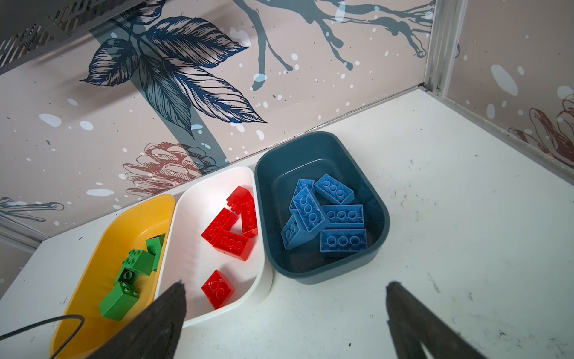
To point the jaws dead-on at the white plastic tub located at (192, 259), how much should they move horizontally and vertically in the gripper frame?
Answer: Left: 6.5 inches, then down: 7.9 inches.
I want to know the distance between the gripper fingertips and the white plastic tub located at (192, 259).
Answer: Approximately 12.9 inches.
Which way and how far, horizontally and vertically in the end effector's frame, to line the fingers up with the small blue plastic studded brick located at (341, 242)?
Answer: Right: 3.3 inches, then down: 4.9 inches.
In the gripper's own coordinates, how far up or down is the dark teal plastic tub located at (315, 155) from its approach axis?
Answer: Down: 2.6 inches.
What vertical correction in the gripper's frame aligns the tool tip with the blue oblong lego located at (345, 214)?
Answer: Down: 4.2 inches.
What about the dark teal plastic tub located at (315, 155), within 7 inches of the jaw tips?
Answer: No.
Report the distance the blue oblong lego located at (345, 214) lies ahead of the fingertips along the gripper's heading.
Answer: Approximately 7.8 inches.
